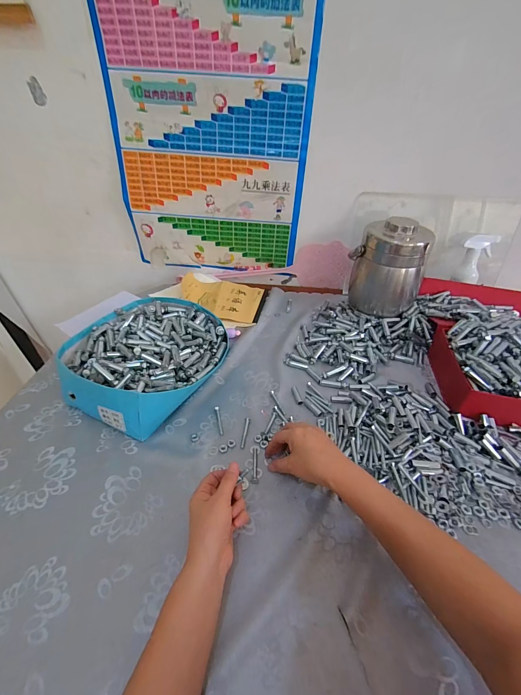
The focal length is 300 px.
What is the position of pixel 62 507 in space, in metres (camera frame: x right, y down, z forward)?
(-0.273, 0.222, 0.418)

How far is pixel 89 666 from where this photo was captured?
0.991 feet

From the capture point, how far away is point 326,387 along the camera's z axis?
0.59 m

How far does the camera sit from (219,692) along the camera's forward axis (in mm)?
290

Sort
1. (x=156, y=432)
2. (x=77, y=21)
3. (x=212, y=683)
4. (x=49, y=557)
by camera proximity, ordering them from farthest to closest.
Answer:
(x=77, y=21) > (x=156, y=432) > (x=49, y=557) > (x=212, y=683)

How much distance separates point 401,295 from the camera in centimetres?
71.2

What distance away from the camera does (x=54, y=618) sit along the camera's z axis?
1.085 ft

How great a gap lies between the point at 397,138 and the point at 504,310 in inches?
19.08

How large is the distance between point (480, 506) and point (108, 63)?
1.07 m

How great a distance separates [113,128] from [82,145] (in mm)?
104

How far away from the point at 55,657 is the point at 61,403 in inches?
14.35

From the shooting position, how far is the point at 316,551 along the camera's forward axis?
0.38 m

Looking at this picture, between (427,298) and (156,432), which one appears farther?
(427,298)

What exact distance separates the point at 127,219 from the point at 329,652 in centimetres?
97.0

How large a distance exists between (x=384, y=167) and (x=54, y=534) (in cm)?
93.6

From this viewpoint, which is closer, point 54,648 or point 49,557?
point 54,648

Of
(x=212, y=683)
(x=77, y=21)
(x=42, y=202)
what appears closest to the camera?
(x=212, y=683)

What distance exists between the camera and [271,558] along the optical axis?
37.2 centimetres

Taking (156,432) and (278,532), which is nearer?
(278,532)

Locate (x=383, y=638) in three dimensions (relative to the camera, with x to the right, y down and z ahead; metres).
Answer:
(0.130, 0.308, 0.319)

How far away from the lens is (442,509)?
41.5cm

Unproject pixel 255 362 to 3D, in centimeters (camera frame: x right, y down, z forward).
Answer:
(-1.0, 3.2, 64.9)

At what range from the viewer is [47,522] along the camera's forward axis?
0.40 metres
